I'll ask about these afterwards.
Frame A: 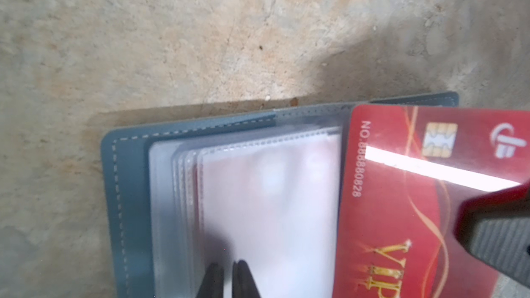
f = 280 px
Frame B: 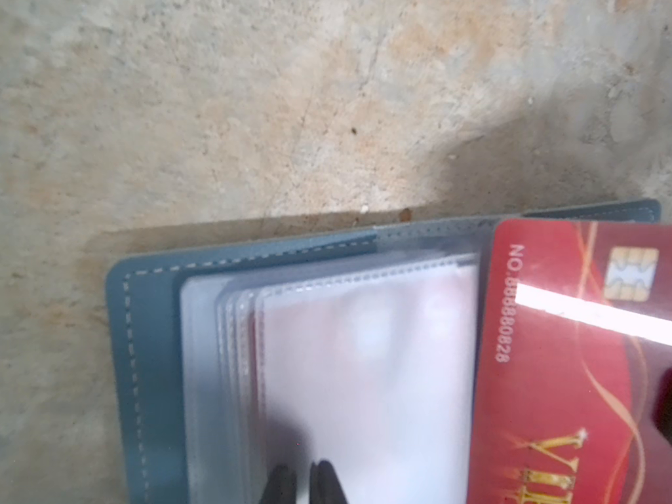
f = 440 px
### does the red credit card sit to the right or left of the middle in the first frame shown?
right

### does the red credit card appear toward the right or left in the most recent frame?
right

